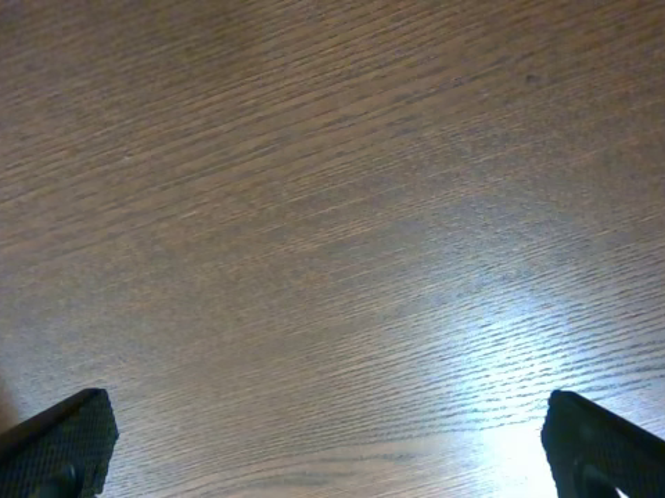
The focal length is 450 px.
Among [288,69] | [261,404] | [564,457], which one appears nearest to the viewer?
[564,457]

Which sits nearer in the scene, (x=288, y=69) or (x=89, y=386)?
(x=288, y=69)

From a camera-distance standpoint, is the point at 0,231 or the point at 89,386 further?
the point at 89,386

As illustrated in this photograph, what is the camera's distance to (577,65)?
0.194 meters

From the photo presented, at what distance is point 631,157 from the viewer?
0.677ft

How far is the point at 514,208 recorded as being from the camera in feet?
0.695

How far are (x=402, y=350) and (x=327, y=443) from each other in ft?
0.225

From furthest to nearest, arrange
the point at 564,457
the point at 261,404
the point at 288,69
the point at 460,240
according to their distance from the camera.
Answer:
the point at 261,404, the point at 460,240, the point at 288,69, the point at 564,457

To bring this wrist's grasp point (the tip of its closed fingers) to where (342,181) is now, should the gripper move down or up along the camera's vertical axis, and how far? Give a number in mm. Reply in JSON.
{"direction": "up", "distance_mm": 65}

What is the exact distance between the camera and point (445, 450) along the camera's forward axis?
0.250m

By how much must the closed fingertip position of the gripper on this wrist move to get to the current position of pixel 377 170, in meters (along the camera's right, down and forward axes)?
(0.022, -0.070, 0.110)

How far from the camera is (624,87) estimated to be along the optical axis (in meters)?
0.198

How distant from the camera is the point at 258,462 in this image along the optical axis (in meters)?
0.249

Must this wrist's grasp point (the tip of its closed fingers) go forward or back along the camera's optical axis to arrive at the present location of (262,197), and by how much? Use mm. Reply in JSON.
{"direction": "forward", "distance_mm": 112}

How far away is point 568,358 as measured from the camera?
0.236 meters

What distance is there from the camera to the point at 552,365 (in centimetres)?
23.7

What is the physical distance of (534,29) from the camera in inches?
7.48

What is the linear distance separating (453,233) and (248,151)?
103 millimetres

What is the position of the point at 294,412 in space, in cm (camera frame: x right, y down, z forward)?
(-2.1, 8.8, 24.1)

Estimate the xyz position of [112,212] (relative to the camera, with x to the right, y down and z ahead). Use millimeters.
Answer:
(-102, -17, 207)

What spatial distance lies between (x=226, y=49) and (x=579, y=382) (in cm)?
24.1

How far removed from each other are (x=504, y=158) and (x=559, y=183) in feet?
0.095

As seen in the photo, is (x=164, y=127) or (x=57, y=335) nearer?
(x=164, y=127)

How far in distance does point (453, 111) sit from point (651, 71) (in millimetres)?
87

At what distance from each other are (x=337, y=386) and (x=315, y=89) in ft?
0.486

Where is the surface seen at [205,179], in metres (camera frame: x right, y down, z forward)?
(-0.058, -0.032, 0.204)

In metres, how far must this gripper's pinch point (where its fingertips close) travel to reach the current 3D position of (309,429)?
0.162
